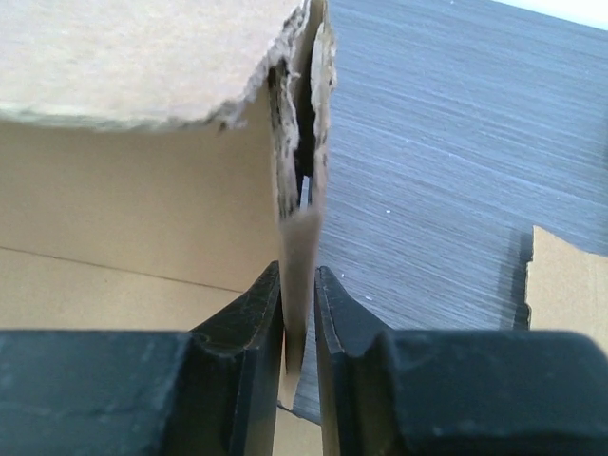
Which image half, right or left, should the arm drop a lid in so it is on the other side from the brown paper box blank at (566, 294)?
left
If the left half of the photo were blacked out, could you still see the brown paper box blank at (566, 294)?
yes
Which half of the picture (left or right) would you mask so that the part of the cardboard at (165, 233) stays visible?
right
